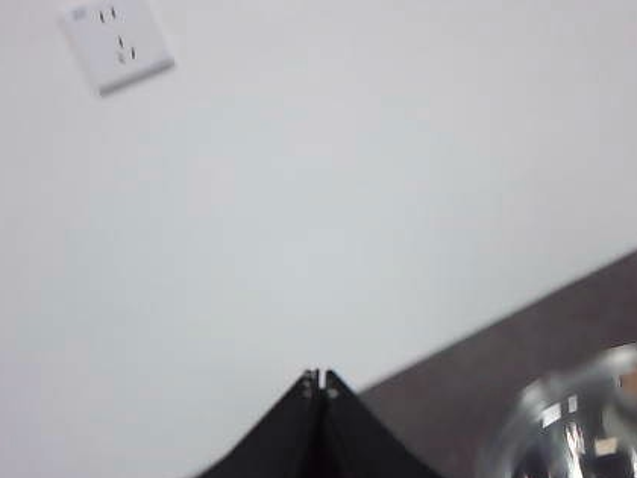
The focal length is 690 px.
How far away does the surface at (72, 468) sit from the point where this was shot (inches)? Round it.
The camera is 33 in from the surface at (72, 468).
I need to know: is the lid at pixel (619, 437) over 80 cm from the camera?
no
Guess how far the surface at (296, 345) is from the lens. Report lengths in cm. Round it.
It's 88 cm away.
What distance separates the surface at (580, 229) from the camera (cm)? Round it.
96 cm from the camera.
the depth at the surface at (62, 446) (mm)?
819 mm.
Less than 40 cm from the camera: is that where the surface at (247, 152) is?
no
